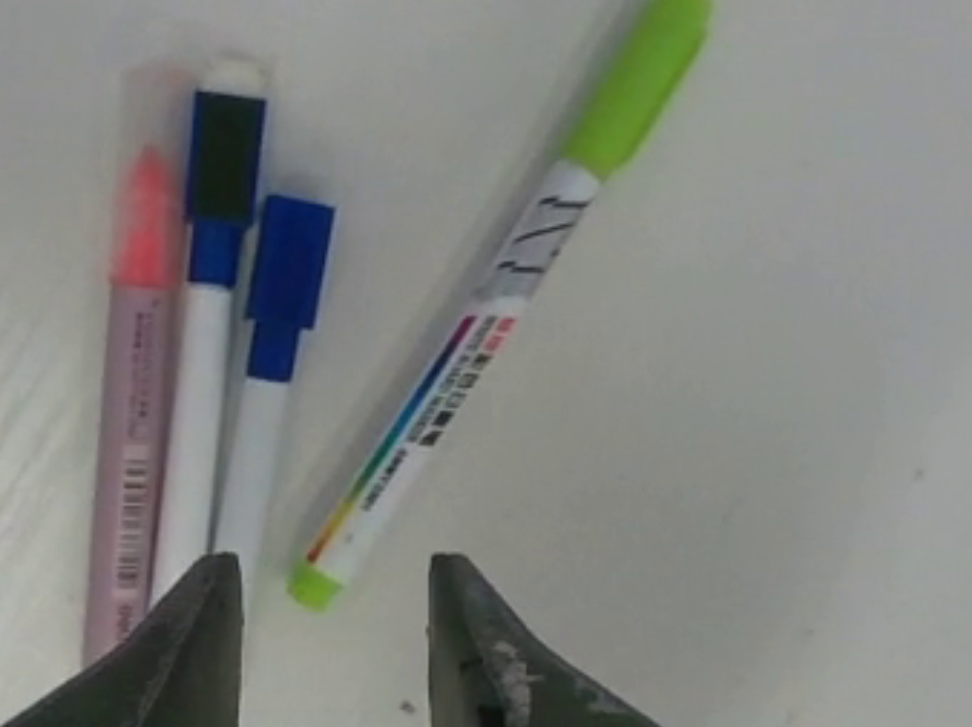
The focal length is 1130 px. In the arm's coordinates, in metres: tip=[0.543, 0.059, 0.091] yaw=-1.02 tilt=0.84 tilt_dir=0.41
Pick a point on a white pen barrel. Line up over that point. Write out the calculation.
White pen barrel: at (188, 498)
Where the gripper would land: (279, 512)
Offset right in the image ≈ -0.018 m
Offset up in the image ≈ 0.004 m
Image right, in the arm's axes = (cos(yaw), sin(yaw)) = (cos(-1.02), sin(-1.02)) = (0.523, -0.852)
Image up, in the arm's axes = (-sin(yaw), cos(yaw)) = (0.852, 0.523)
Move = offset right · image right + offset up · image up = -0.018 · (0.523, -0.852) + 0.004 · (0.852, 0.523) = (-0.006, 0.017) m
Target = tip + move = (0.543, 0.059) + (-0.006, 0.017) = (0.537, 0.076) m
Distance to move = √((-0.006)² + 0.017²) = 0.018 m
Lined up to begin with (within 0.02 m)? 0.018 < 0.02, so yes
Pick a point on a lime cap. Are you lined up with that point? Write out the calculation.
Lime cap: at (665, 38)
Where the gripper would land: (279, 512)
Offset right in the image ≈ 0.073 m
Offset up in the image ≈ 0.090 m
Image right, in the arm's axes = (cos(yaw), sin(yaw)) = (cos(-1.02), sin(-1.02)) = (0.523, -0.852)
Image up, in the arm's axes = (-sin(yaw), cos(yaw)) = (0.852, 0.523)
Move = offset right · image right + offset up · image up = 0.073 · (0.523, -0.852) + 0.090 · (0.852, 0.523) = (0.115, -0.015) m
Target = tip + move = (0.543, 0.059) + (0.115, -0.015) = (0.658, 0.044) m
Distance to move = √(0.115² + (-0.015)²) = 0.116 m
Lined up (within 0.02 m)? 0.116 ≥ 0.02, so no
